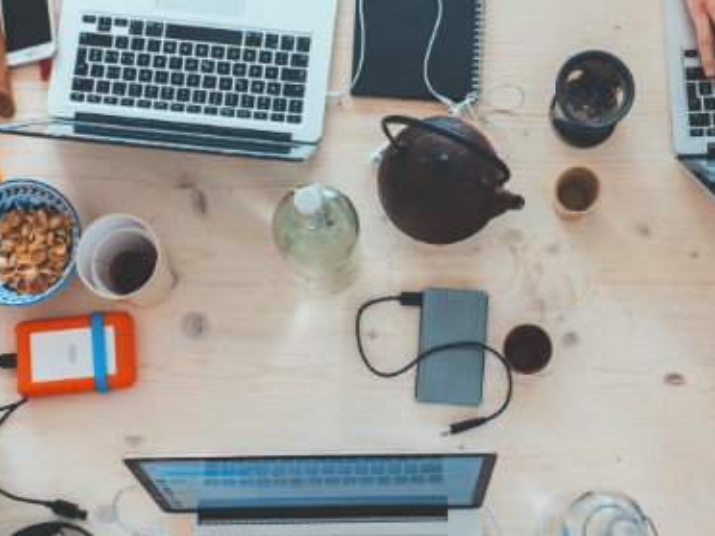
(1) The black spiral notebook @ [418, 12] is how far from the camera?
Solution: Roughly 113.5 cm from the viewpoint.
(2) From where this photo was taken, how far away is the silver laptop lid @ [314, 483]?
Solution: Roughly 97.2 cm.
(3) What is the distance between the camera and the spot at [27, 473]?
Solution: Roughly 106.9 cm from the viewpoint.
(4) I'd like to know the distance between the black spiral notebook @ [418, 12] and the silver laptop lid @ [314, 483].
Solution: roughly 57.1 cm
(5) The spot at [592, 421] is less than 200 cm from camera, true? (yes/no)
Solution: Yes
(6) what depth is the spot at [54, 529] at
Solution: It's about 104.8 cm away.
(7) How far does the spot at [264, 302] lie from the point of view of this shot?
Solution: The spot at [264, 302] sits about 109.9 cm away.
